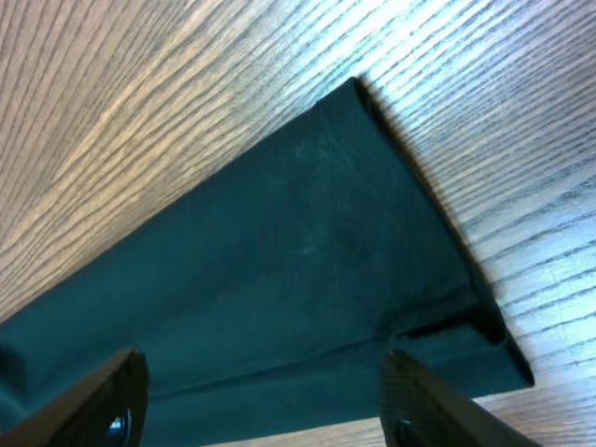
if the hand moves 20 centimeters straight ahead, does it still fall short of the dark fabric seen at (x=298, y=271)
Nope
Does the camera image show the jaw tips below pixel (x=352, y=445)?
Nope
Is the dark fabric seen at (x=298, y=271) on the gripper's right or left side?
Right
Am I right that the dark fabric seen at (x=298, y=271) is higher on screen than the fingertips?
Yep
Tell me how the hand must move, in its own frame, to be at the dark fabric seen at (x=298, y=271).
Right 2.0 centimeters, down 4.6 centimeters, forward 12.0 centimeters
